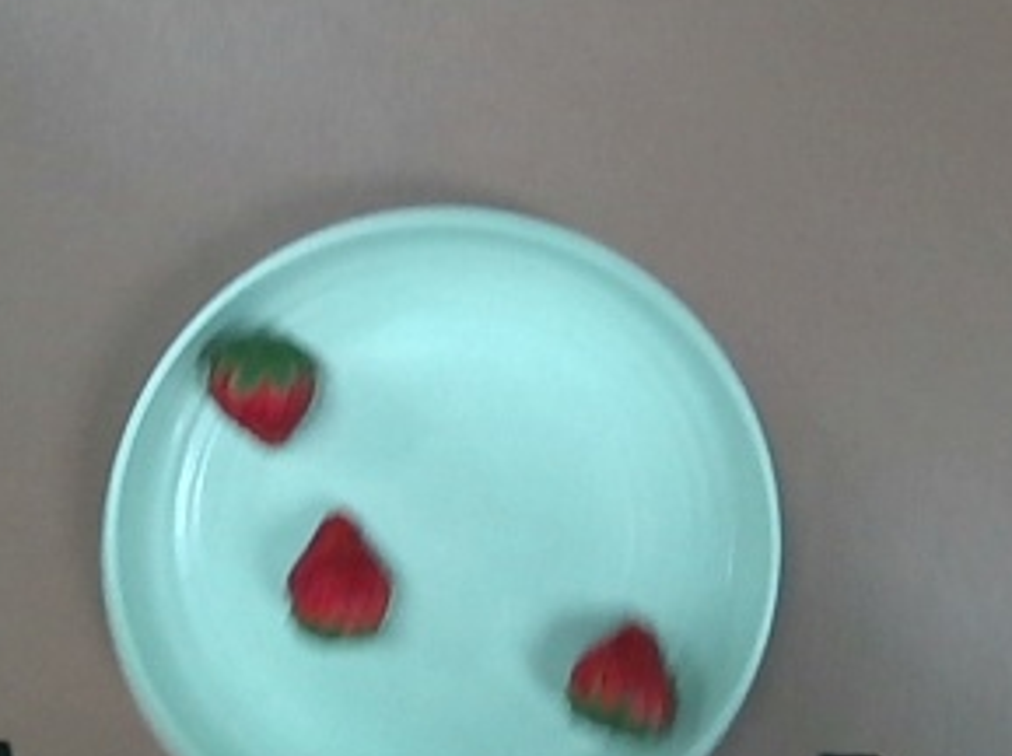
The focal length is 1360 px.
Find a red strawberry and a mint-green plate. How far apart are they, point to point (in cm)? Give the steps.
Red strawberry: pixel (337, 582), depth ≈ 39.3 cm
Mint-green plate: pixel (541, 439), depth ≈ 41.7 cm
Difference across the image ≈ 7.1 cm
Depth difference = 41.7 - 39.3 = 2.4 cm
Distance = √(difference across the image² + depth difference²) = √(7.1² + 2.4²) = 7.5 cm
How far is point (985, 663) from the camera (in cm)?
43.2
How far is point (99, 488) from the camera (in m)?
0.417
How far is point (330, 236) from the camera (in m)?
0.391
